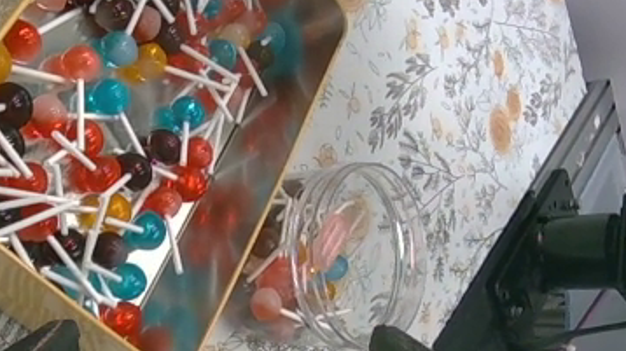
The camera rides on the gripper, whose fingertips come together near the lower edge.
- how far till the fingertips are even with the small jar near 334,271
A) 0.28 m
B) 0.13 m
- B
- how much do we shift the wrist sideways to center the fingers on the small jar near 334,271
A) 0.05 m to the left
B) 0.05 m to the right
- B
